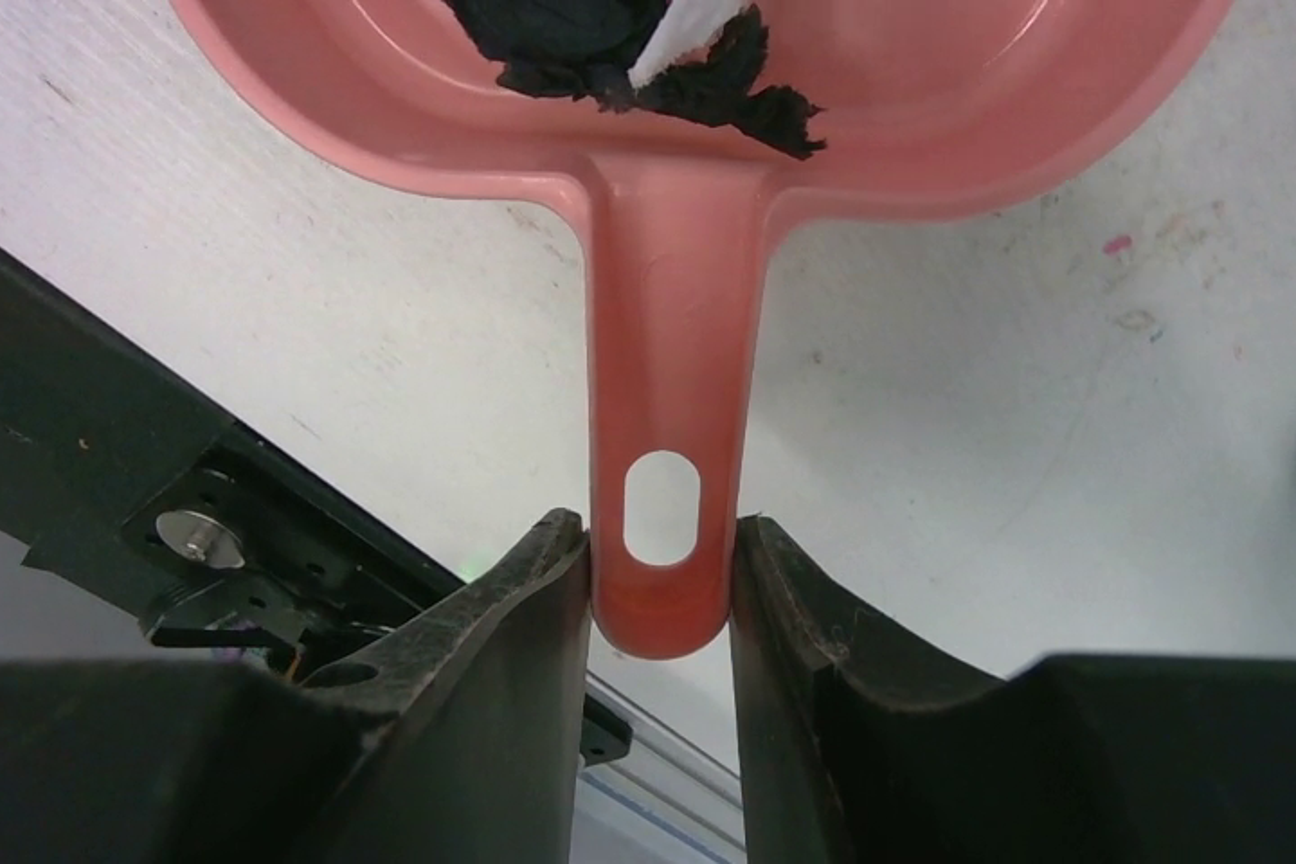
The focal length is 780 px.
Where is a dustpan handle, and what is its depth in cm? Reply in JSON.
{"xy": [677, 251], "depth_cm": 11.5}
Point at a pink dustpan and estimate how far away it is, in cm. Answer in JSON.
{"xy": [980, 94], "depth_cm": 12.7}
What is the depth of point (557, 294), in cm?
18.4
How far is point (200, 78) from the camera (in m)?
0.159
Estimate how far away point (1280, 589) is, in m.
0.220
